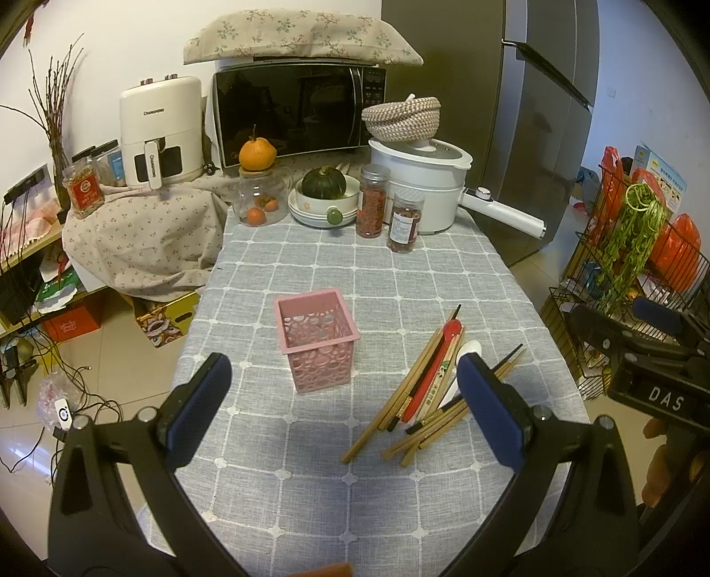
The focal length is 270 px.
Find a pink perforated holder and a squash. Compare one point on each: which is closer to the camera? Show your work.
Pink perforated holder: pixel (321, 355), depth ≈ 26.9 cm
Squash: pixel (324, 183), depth ≈ 55.4 cm
Depths: 26.9 < 55.4
Answer: pink perforated holder
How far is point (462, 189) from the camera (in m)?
0.537
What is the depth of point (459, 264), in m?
0.511
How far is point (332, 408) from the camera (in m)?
0.297
